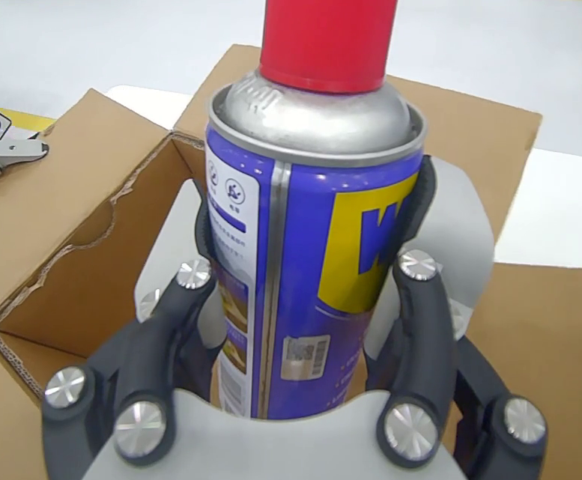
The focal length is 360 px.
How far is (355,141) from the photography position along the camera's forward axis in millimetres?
82

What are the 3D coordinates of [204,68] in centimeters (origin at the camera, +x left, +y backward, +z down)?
(46.0, -169.7, -87.2)

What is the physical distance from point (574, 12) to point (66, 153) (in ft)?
7.36

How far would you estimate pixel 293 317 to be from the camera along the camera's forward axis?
10.6 cm

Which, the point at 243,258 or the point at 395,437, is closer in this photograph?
the point at 395,437

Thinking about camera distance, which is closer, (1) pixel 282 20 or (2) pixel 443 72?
(1) pixel 282 20

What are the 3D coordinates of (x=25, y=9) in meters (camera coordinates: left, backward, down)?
(2.081, -2.395, -1.765)

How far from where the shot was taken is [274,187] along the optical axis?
0.277ft

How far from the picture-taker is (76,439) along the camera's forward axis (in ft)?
0.23

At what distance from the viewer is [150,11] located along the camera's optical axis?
210.0 cm

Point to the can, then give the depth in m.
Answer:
(302, 222), 0.089 m

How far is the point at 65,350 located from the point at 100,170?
0.17 m

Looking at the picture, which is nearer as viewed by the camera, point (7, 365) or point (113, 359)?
point (113, 359)

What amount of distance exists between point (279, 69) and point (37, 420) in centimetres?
28.2

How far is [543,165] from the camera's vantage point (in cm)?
45.6

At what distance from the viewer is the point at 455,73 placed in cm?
143.9

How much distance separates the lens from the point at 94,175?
0.33m

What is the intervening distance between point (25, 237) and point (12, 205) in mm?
43
